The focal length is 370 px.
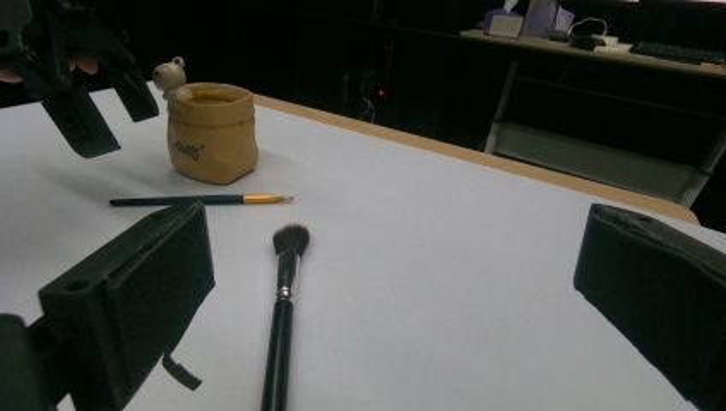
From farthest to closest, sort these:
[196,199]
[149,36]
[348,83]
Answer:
[348,83]
[149,36]
[196,199]

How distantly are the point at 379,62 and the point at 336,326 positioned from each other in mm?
1941

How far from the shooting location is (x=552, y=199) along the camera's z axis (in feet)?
1.245

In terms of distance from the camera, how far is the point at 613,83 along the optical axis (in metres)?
1.379

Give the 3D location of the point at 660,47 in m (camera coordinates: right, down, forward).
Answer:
(0.926, -0.492, 1.147)

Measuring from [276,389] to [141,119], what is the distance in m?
0.263

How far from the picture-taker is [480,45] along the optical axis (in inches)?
41.63

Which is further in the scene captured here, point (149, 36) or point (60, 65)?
point (149, 36)

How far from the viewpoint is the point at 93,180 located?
34.1 cm

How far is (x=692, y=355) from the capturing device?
0.204ft

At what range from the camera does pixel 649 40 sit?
4.915 ft

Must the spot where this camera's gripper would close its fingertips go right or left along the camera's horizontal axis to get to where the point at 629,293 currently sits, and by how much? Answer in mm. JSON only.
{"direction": "right", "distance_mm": 44}

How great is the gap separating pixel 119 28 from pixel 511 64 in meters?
1.513

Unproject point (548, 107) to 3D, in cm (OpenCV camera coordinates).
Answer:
(76.4, -40.2, 151.5)

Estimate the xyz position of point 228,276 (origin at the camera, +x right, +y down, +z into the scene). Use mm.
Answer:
(-89, 48, 248)

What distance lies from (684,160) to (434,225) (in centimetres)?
151.8

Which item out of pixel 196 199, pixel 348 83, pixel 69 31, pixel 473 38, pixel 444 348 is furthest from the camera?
pixel 348 83

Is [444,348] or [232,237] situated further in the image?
[232,237]

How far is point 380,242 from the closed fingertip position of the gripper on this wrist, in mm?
183

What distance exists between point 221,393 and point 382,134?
431 millimetres

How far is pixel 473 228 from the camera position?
1.057 feet

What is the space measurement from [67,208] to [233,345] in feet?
0.684

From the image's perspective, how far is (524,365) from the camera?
20.5 cm

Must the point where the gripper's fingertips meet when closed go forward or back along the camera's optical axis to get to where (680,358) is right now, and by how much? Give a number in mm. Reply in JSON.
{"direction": "back", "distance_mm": 48}

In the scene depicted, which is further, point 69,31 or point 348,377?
point 69,31

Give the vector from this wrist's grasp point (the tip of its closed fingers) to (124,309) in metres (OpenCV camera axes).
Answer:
(-0.047, 0.010, -0.054)

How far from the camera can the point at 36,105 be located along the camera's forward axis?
1.606 feet
